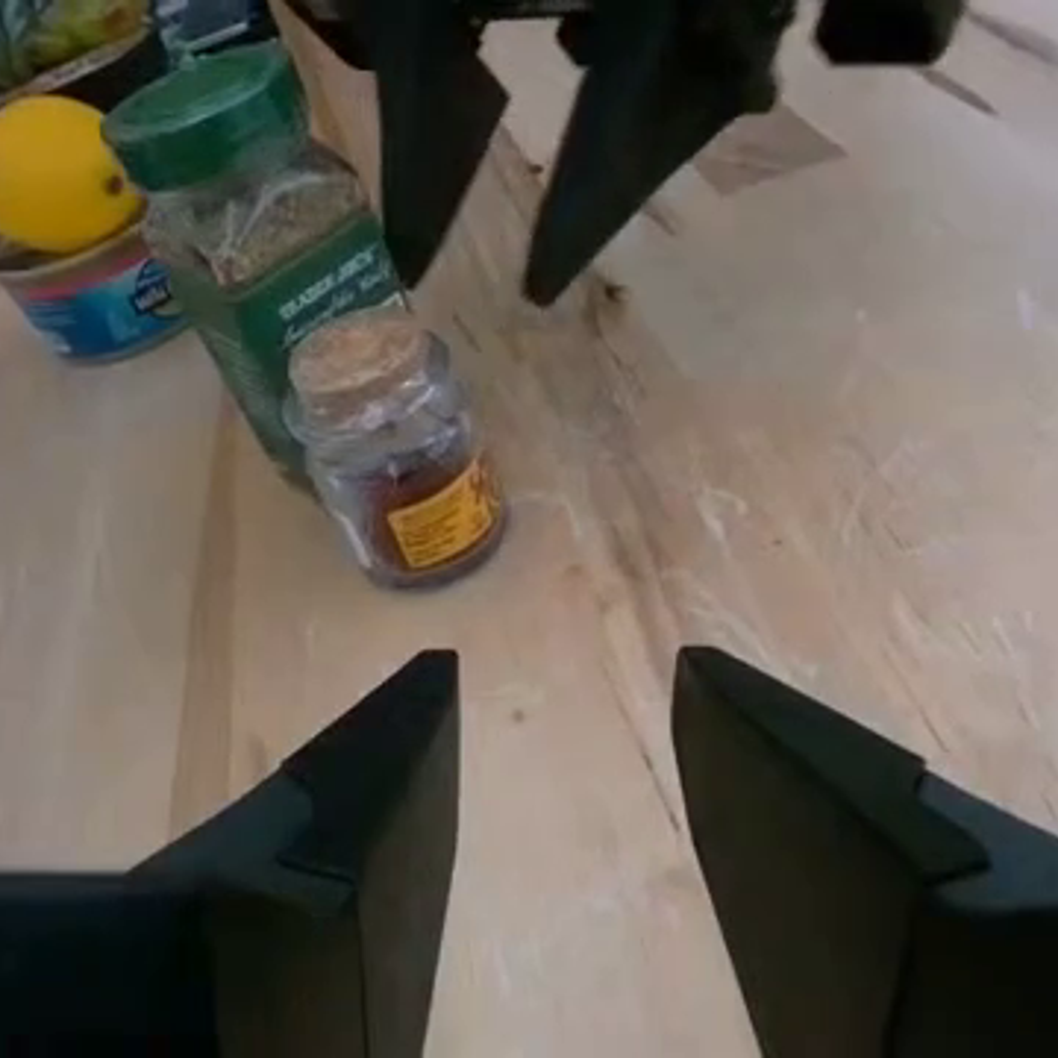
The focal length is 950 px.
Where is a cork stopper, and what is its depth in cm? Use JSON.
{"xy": [357, 357], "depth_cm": 20.4}
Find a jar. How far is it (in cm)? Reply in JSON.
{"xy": [377, 412], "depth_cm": 20.2}
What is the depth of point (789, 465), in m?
0.226
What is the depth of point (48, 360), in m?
0.386
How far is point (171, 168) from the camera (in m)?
0.210
